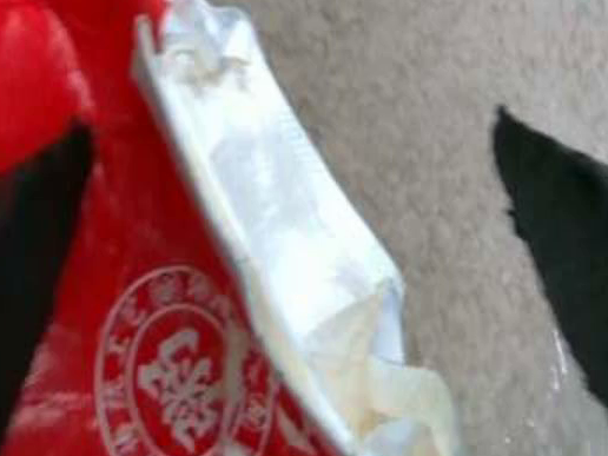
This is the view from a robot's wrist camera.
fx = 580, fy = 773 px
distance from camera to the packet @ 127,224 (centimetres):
11.7
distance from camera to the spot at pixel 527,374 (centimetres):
21.0
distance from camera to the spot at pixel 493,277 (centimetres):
20.6
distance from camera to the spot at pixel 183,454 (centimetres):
12.1
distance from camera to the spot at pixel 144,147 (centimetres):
11.8
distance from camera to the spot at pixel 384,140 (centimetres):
18.1
